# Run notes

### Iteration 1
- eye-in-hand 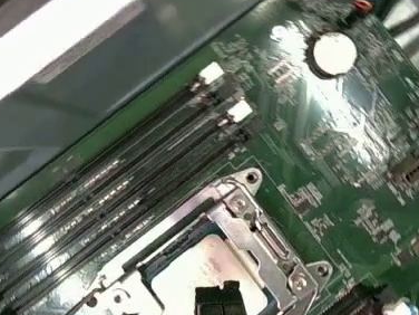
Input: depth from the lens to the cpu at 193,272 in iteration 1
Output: 20.2 centimeters
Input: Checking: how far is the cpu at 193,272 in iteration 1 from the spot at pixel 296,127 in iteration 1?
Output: 8.2 centimeters

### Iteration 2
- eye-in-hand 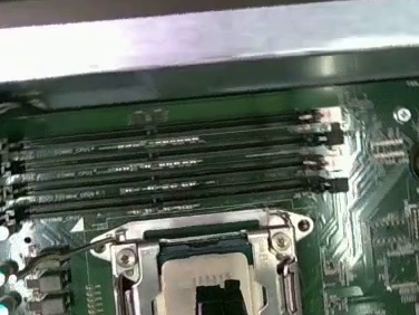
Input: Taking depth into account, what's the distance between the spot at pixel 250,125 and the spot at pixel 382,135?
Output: 6.3 centimeters
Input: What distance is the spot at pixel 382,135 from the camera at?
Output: 21.0 centimeters
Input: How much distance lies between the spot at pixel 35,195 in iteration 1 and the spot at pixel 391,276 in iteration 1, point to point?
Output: 17.3 centimeters

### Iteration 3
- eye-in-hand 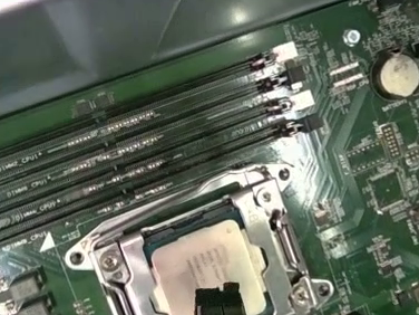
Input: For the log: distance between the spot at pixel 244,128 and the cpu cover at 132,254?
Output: 7.0 centimeters

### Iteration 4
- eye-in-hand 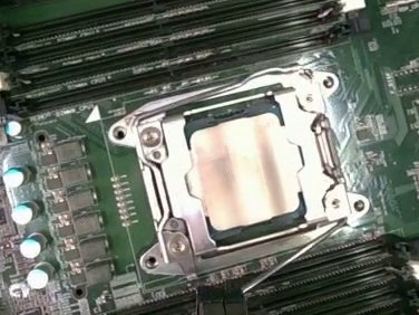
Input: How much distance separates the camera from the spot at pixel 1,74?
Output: 16.2 centimeters
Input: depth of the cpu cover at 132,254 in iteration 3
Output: 17.8 centimeters
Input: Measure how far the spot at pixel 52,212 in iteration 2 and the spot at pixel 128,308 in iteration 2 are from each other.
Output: 5.5 centimeters
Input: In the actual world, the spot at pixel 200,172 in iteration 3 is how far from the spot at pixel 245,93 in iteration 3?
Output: 3.8 centimeters
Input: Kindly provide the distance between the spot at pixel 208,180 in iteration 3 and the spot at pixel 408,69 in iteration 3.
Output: 10.4 centimeters
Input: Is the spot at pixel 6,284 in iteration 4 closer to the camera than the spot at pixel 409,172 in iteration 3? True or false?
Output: true
